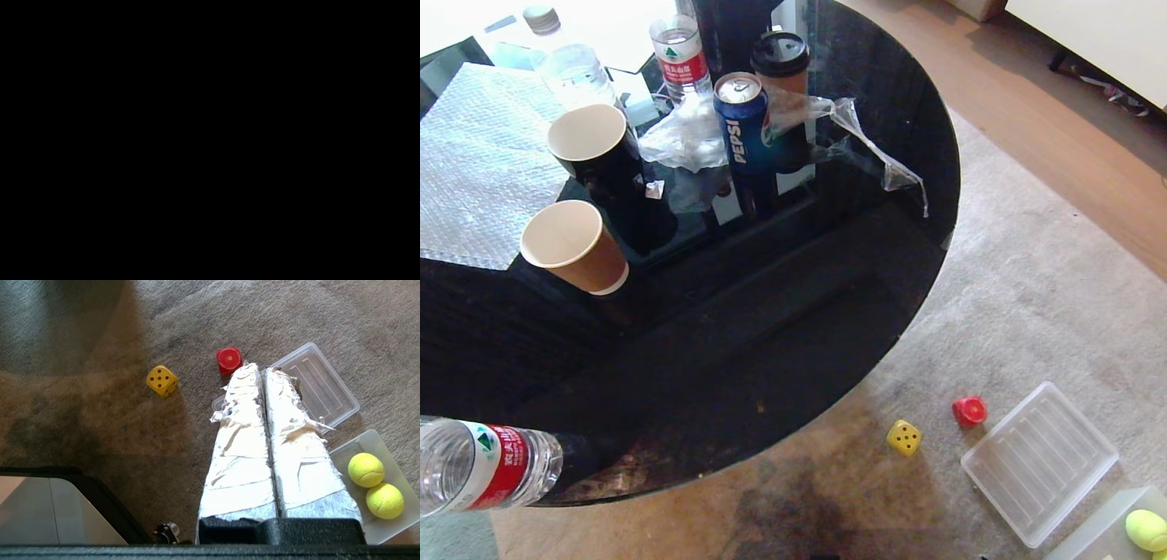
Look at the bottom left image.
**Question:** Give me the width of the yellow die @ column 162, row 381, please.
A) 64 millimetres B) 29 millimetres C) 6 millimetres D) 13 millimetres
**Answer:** A

